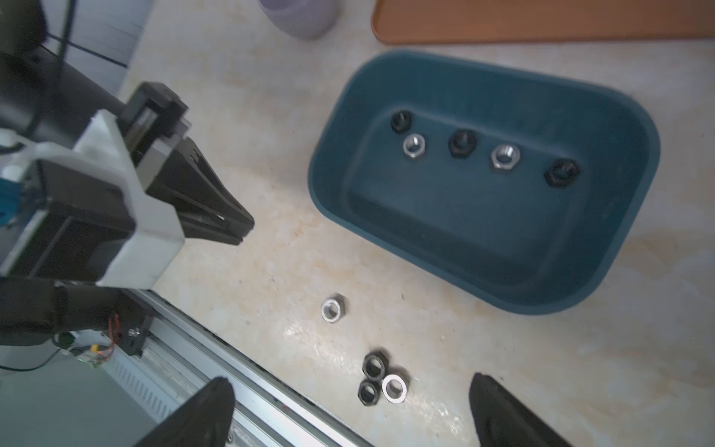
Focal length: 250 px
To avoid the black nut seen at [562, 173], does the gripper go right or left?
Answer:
left
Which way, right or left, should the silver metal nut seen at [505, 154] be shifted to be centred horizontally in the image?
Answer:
left
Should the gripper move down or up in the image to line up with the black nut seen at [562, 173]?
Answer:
up
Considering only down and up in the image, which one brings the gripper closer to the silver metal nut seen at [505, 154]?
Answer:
up
